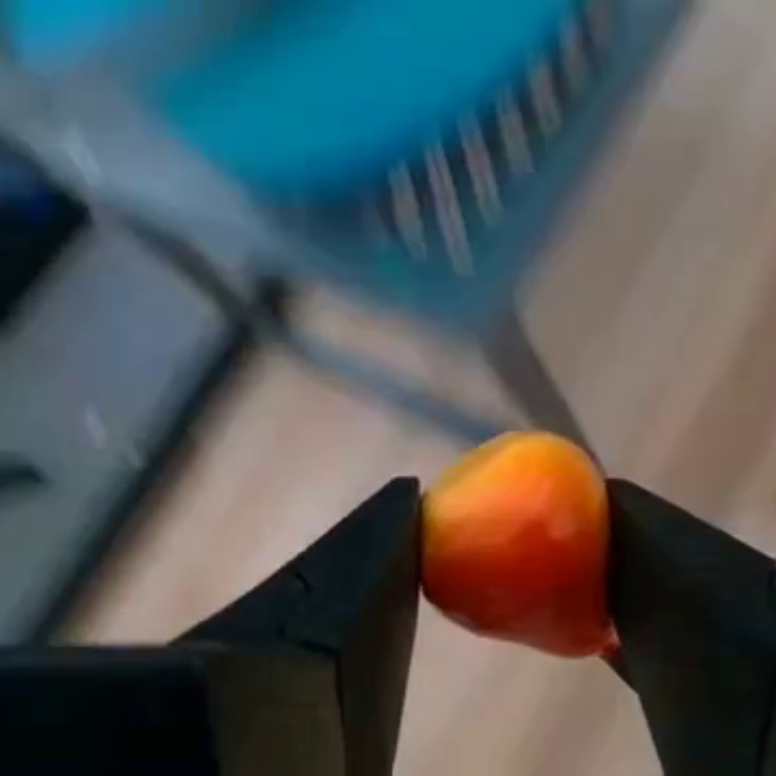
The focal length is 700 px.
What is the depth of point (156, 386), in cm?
40.5
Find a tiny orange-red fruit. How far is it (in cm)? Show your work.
Pixel: (514, 559)
Opposite edges: (511, 434), (519, 641)
Size in pixels = sqrt((519 - 511)**2 + (641 - 434)**2) = 207 px
Actual size ~ 3.0 cm
Depth = focal length * actual size / size in pixels = 700 * 3.0 / 207 = 10.1 cm
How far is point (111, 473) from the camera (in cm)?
38.9
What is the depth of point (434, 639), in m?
0.294
